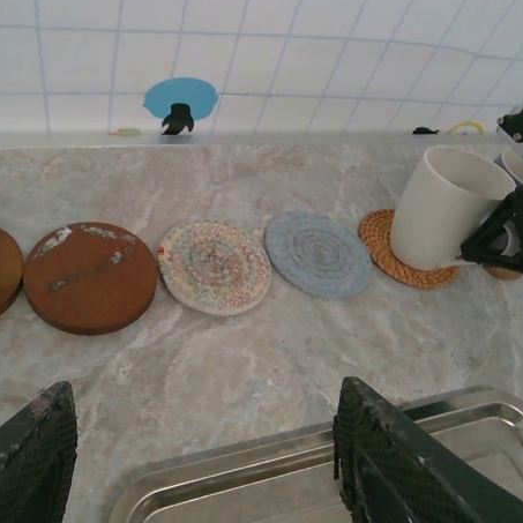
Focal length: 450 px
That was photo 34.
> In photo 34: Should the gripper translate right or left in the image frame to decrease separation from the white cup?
right
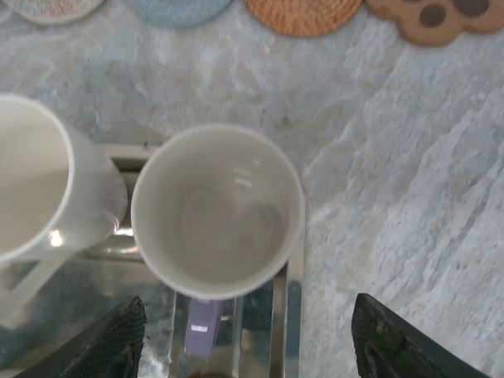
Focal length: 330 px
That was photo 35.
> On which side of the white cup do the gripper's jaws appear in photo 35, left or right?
right
